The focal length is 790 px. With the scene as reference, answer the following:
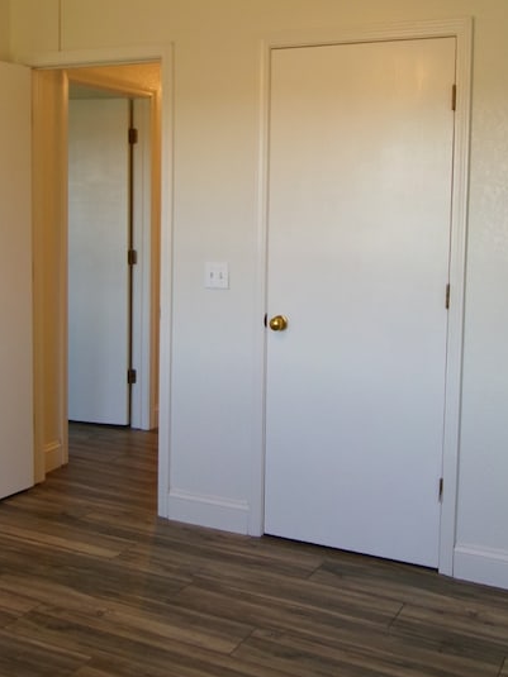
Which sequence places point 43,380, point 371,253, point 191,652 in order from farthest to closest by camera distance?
point 43,380, point 371,253, point 191,652

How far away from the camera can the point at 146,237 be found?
4.99 m

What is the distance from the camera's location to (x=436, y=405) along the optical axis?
10.4ft

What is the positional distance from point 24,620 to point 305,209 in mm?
1876

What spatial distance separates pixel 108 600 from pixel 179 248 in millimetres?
1485

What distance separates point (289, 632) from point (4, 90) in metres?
2.65

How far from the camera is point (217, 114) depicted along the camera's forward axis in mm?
3378

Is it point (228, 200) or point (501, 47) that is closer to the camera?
point (501, 47)

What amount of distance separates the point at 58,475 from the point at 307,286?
189 centimetres

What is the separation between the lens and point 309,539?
350 centimetres

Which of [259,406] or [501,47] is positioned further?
[259,406]

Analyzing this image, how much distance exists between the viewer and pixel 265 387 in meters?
3.47

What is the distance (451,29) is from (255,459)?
1.97 metres

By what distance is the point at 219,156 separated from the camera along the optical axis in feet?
11.2

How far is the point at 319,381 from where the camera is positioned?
132 inches

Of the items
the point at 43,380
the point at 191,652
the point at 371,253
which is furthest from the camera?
the point at 43,380

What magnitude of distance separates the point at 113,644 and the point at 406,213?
74.3 inches

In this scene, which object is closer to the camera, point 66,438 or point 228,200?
point 228,200

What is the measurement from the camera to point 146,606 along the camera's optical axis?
2.97 meters

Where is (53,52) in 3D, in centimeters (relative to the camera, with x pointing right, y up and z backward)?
(-97, 138, -371)

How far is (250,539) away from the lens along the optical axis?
3559mm

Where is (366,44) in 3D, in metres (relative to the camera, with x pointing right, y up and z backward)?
(0.45, 1.18, -3.06)

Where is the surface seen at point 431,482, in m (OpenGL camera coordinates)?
(0.71, -0.57, -3.23)
